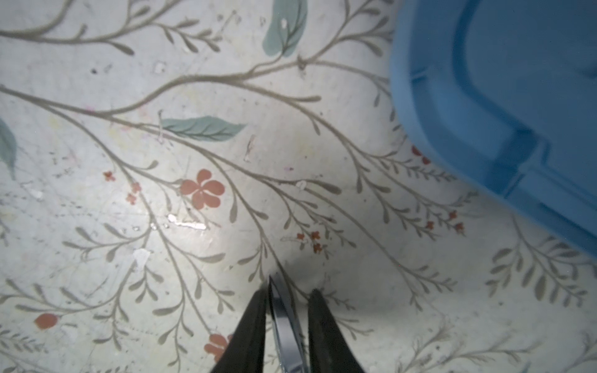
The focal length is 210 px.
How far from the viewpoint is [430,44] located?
0.068m

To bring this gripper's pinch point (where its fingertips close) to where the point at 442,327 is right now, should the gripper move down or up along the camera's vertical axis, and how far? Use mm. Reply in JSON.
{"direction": "down", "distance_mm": 18}

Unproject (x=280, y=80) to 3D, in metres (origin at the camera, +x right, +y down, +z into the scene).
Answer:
(-0.002, -0.033, 0.073)

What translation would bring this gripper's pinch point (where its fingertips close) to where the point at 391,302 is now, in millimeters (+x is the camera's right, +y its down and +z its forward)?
(51, 4, 5)

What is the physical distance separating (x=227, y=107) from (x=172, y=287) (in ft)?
0.250

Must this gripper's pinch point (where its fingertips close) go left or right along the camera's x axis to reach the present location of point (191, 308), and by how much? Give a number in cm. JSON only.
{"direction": "left", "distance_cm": 4.3}

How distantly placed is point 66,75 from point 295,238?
0.098 m

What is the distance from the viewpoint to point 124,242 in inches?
3.39

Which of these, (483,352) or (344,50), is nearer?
(344,50)

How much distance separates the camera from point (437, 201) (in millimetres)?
87

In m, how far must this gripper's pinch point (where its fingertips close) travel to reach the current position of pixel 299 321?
0.015

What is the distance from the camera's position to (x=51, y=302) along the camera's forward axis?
9.2 centimetres

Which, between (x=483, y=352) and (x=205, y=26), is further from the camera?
(x=483, y=352)

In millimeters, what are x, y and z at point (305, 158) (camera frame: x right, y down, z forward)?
(7, -8, 81)

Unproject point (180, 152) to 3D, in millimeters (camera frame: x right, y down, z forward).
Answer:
(-40, -10, 78)

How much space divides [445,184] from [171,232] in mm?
114

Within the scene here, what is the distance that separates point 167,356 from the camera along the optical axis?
10.2 centimetres

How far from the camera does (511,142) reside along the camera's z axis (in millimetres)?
79

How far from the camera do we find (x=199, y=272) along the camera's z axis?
91 millimetres

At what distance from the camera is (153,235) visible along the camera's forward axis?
0.086 metres

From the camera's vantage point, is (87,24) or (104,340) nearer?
(87,24)

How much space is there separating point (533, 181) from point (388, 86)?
65 millimetres

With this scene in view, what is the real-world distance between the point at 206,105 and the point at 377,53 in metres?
0.062

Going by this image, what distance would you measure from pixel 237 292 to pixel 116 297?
2.09 inches

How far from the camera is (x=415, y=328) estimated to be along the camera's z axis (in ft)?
0.341
